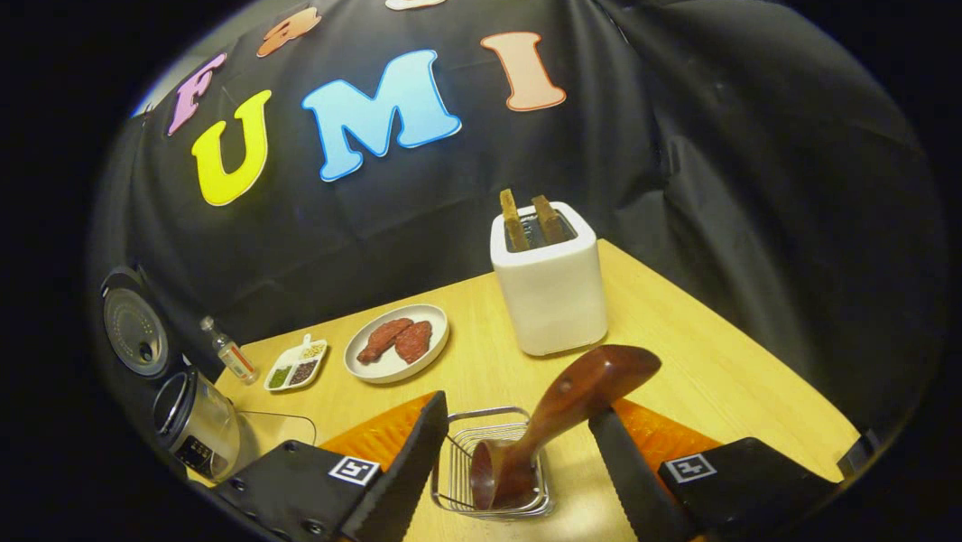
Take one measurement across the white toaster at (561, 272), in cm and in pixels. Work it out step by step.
Real span: about 10.8 cm
Edges: (500, 287), (599, 264)
Apparent span = sqrt((599 - 500)^2 + (287 - 264)^2) = 102 px
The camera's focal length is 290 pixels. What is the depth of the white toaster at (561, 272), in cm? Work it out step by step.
Depth = focal length * real span / apparent span = 290 * 10.8 / 102 = 30.7 cm
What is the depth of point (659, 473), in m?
0.06
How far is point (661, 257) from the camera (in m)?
0.79
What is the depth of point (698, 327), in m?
0.32
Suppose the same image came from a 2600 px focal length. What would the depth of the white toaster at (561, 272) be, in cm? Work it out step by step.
Depth = focal length * real span / apparent span = 2600 * 10.8 / 102 = 275.3 cm
